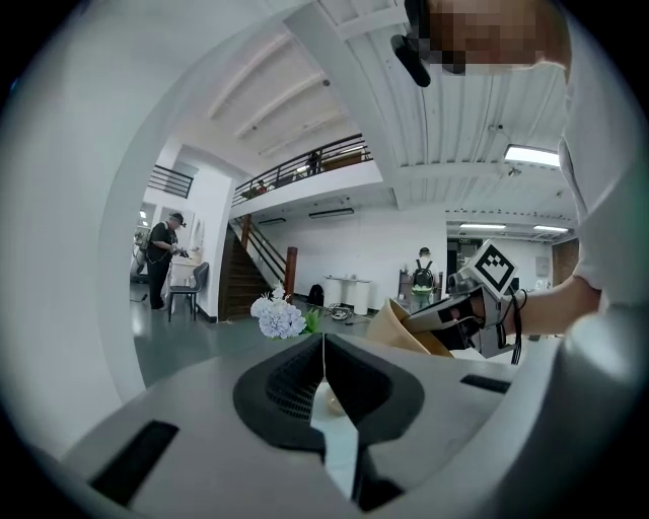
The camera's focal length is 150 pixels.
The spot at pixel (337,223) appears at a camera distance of 398 cm.
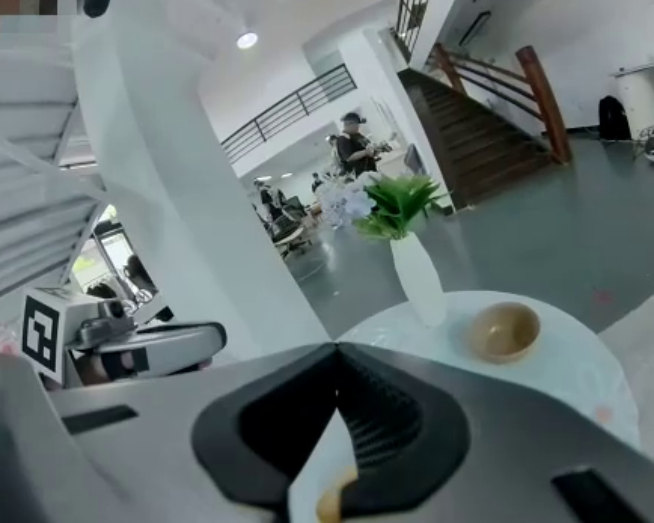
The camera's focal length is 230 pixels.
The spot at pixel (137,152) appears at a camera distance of 35 cm.
